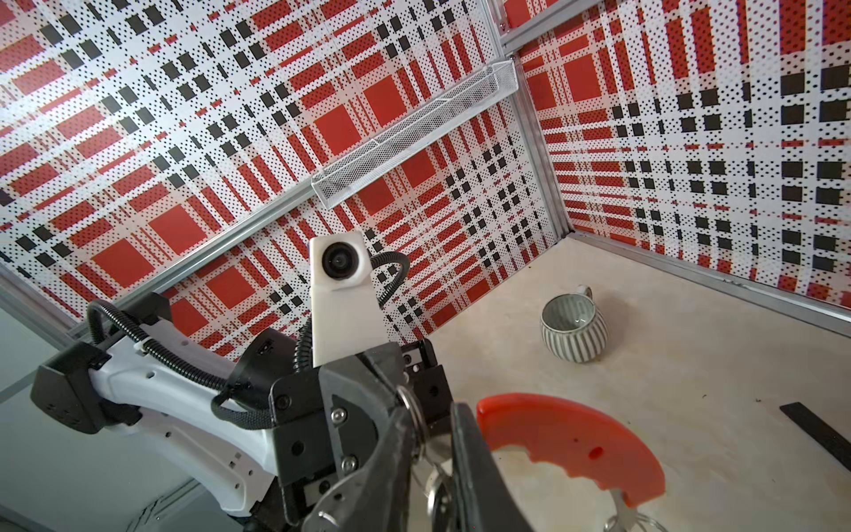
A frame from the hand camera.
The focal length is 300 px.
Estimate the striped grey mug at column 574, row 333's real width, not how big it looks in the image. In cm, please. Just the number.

9.5

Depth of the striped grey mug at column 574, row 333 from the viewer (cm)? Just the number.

45.7

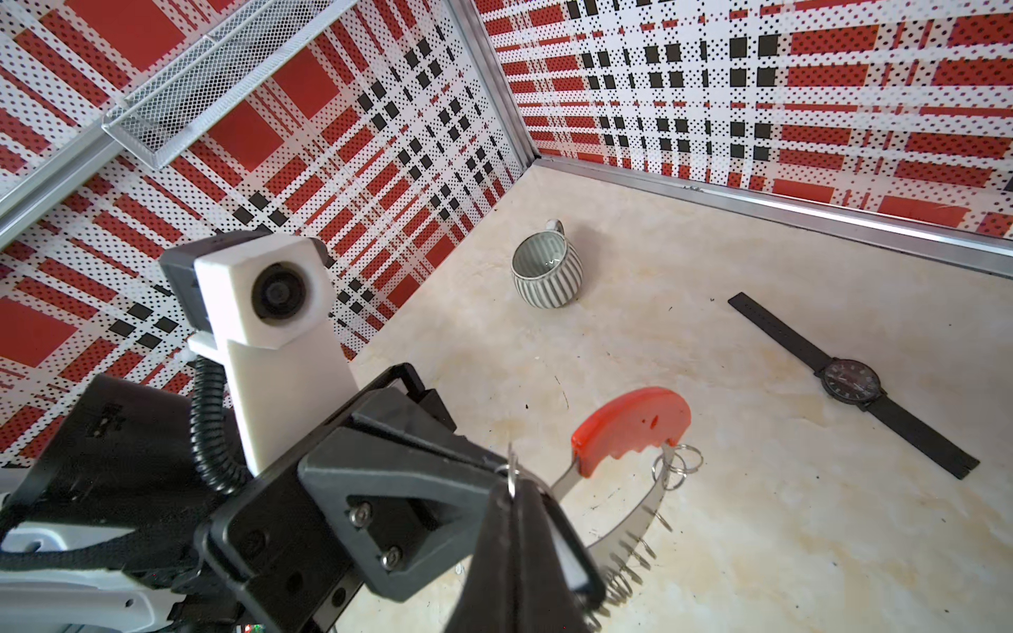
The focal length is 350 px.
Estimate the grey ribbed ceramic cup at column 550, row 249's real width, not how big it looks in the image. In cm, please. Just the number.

9.4

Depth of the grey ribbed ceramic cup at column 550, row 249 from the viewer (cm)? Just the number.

52.2

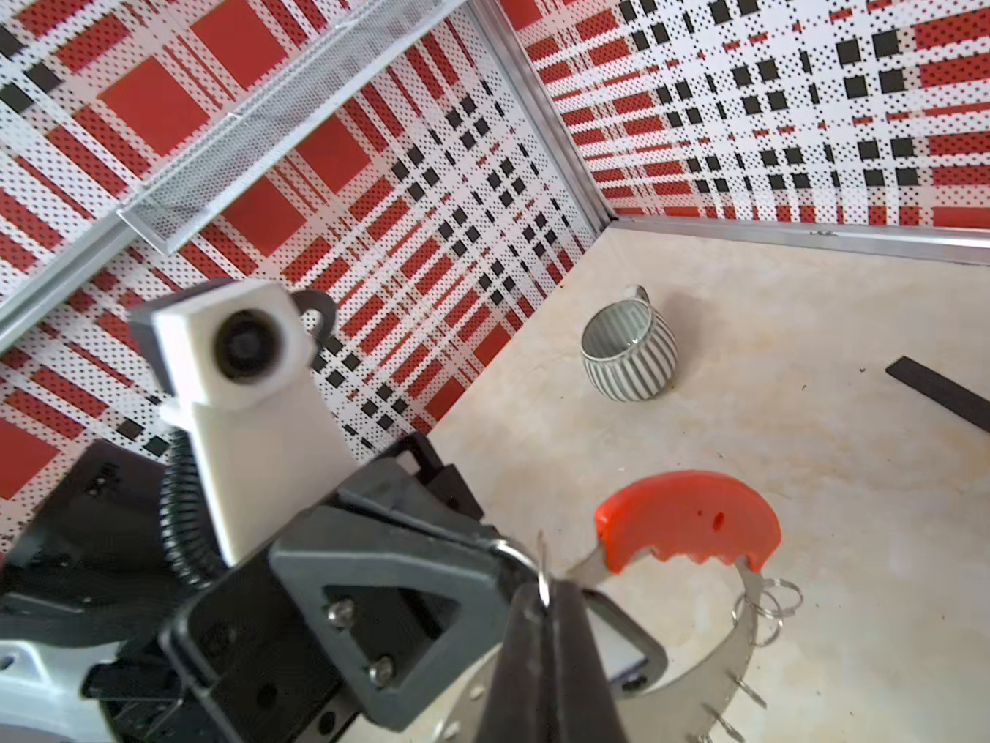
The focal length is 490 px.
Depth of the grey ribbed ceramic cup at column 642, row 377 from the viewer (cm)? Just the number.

50.7

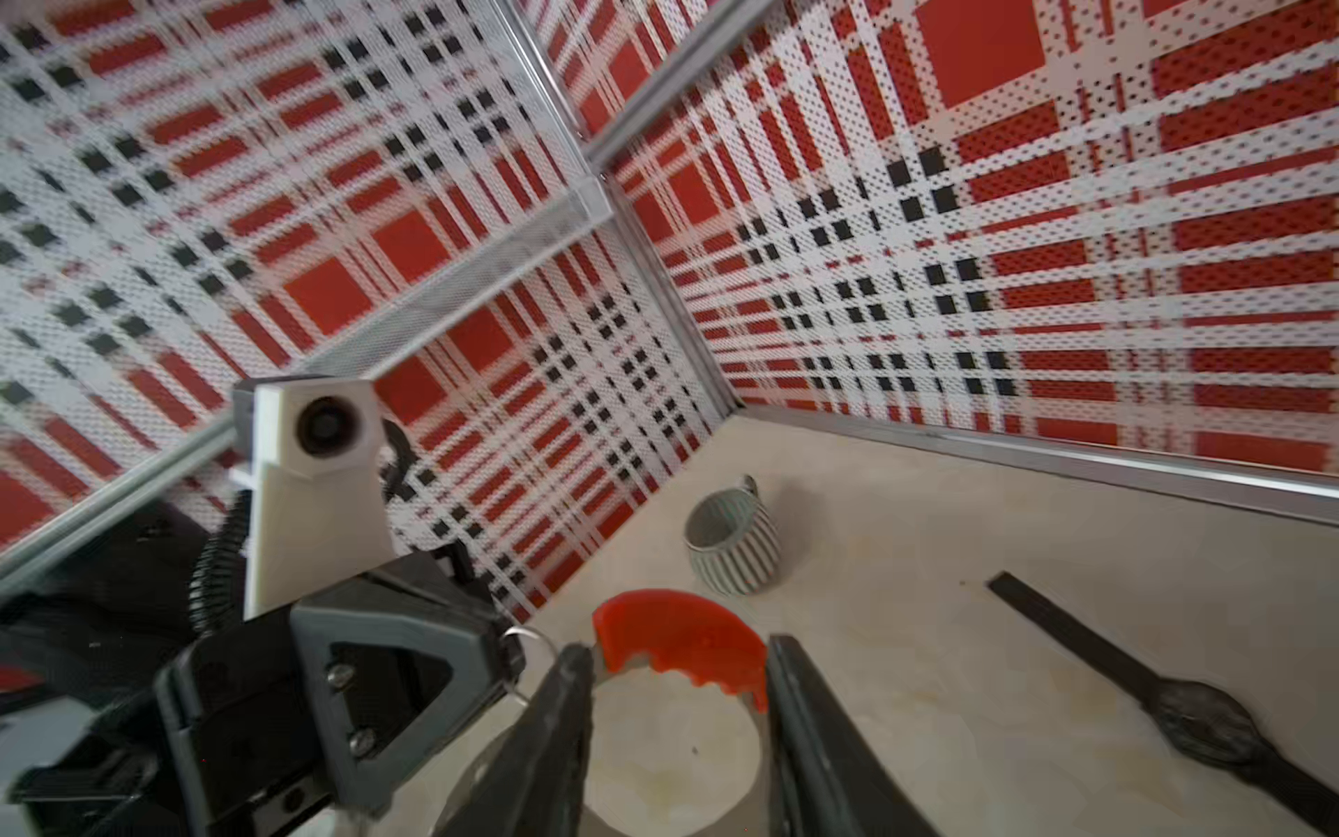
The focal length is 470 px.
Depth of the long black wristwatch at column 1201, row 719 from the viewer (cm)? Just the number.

25.0

